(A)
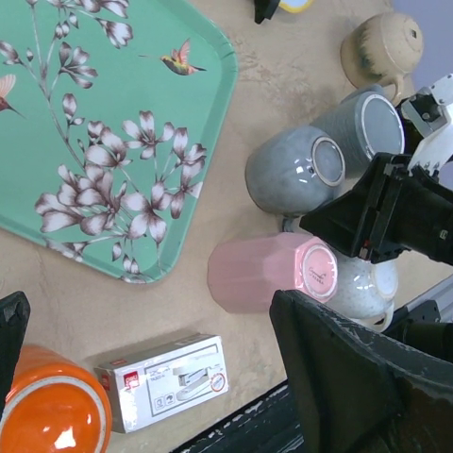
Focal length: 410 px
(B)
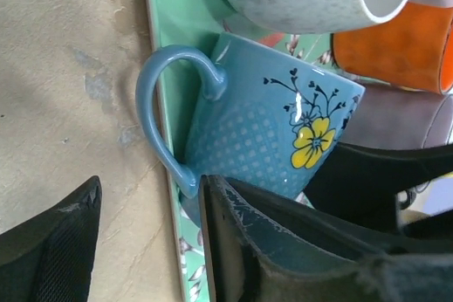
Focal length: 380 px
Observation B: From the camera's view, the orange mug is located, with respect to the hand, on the right.
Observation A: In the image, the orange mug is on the left.
